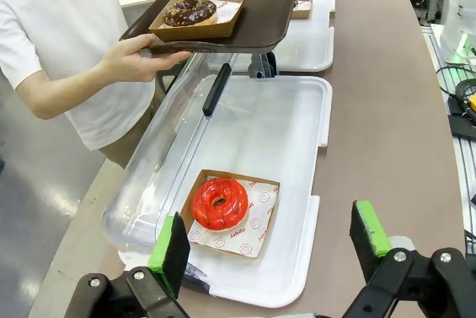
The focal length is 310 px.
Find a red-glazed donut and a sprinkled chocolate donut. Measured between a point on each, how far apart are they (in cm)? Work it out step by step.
Red-glazed donut: pixel (220, 204), depth ~ 47.4 cm
Sprinkled chocolate donut: pixel (188, 12), depth ~ 51.1 cm
Offset in the image plane ~ 33.1 cm
Depth offset = 51.1 - 47.4 = 3.7 cm
Distance = sqrt(offset in the image plane**2 + depth offset**2) = sqrt(33.1**2 + 3.7**2) = 33.3 cm
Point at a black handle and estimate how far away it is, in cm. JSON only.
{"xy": [216, 90], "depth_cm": 39.8}
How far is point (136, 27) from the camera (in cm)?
55.0
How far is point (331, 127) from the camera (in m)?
0.569
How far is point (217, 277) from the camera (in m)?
0.419
